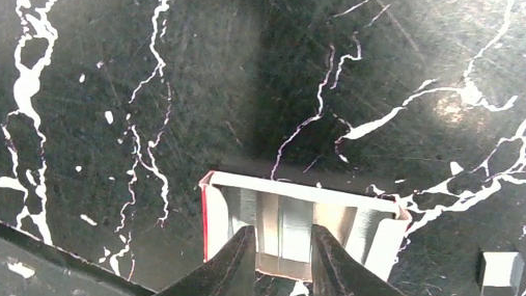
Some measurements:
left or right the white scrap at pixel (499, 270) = right
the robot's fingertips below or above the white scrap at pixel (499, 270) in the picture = above
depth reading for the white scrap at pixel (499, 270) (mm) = 153
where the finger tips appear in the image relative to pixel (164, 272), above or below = above
